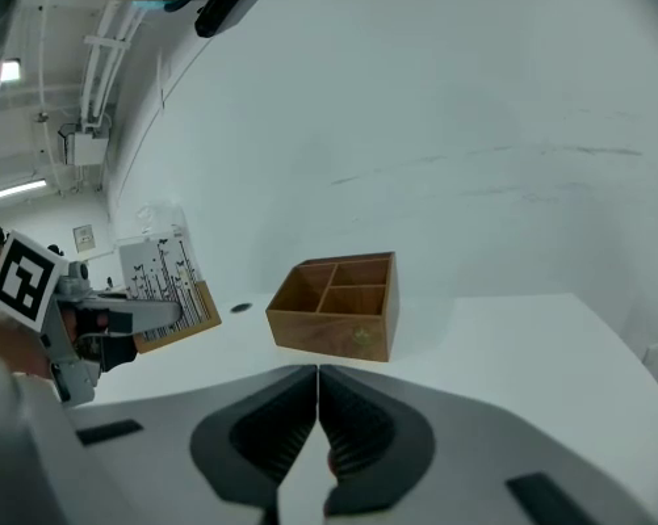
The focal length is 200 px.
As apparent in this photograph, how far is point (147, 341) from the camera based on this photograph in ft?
0.506

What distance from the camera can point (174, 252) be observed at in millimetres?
211

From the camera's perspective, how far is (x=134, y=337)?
145 mm

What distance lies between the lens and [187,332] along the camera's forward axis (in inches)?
7.44

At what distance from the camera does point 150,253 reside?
188 millimetres

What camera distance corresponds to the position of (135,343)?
145mm

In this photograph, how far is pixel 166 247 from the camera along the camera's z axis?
20.6cm

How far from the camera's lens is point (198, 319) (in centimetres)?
20.5

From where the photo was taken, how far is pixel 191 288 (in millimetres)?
211
